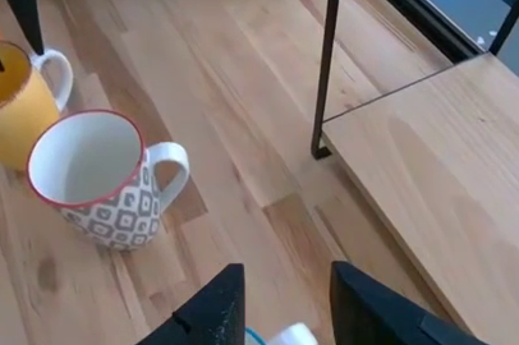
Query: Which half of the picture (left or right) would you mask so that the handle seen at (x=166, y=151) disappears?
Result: Left.
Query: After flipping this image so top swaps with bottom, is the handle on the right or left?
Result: Left.
